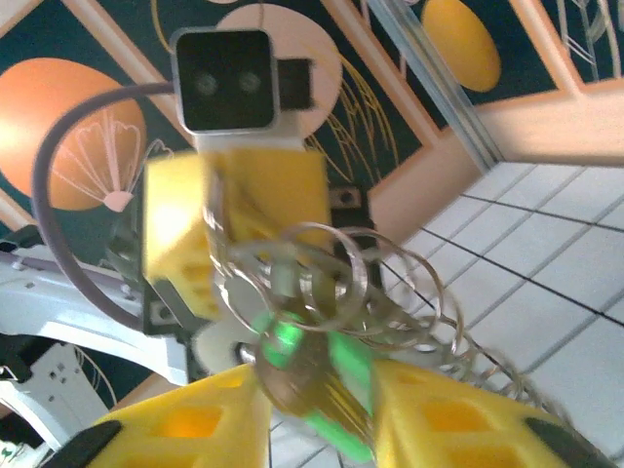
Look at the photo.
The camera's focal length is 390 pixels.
sideways offset of the key at (x=341, y=395) from fingertips (cm; positive means right)	0.5
